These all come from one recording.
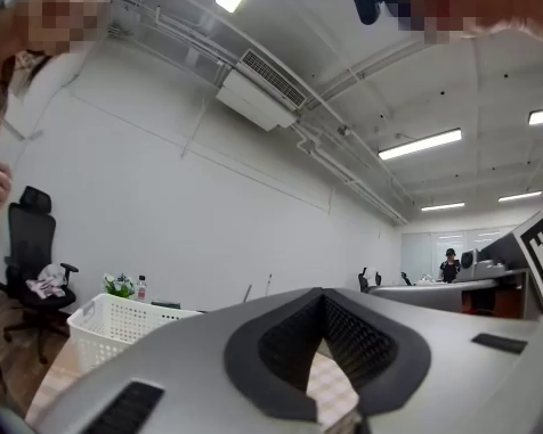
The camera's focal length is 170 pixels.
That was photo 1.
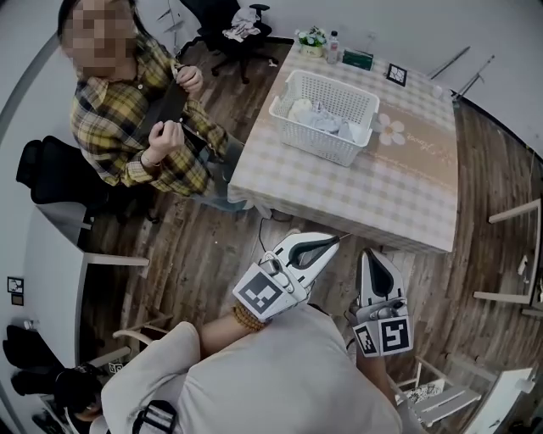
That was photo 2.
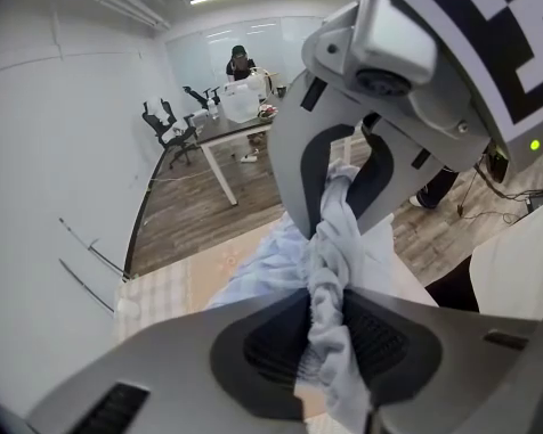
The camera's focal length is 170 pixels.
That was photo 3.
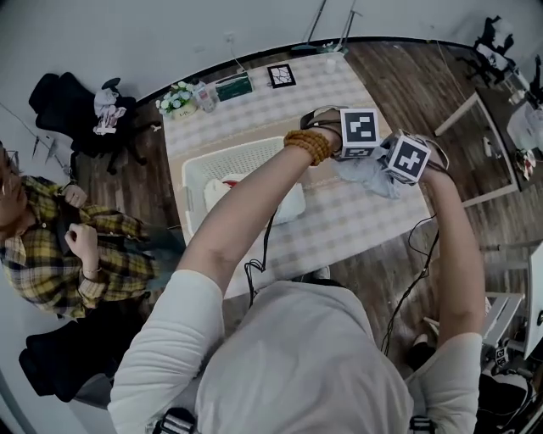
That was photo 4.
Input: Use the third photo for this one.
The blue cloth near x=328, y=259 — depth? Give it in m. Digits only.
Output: 0.10
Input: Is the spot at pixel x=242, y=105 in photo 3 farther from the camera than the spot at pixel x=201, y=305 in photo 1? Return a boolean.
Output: False
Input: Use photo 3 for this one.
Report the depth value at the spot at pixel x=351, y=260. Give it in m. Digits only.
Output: 0.10
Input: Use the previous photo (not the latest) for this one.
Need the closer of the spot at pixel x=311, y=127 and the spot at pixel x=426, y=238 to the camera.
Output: spot at pixel x=311, y=127
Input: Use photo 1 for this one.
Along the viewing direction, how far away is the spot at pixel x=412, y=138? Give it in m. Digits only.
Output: 1.91
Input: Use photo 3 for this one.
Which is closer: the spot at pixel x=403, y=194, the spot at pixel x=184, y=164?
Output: spot at pixel x=403, y=194
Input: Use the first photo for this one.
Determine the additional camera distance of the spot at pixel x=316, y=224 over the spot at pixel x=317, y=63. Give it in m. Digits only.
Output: 1.29
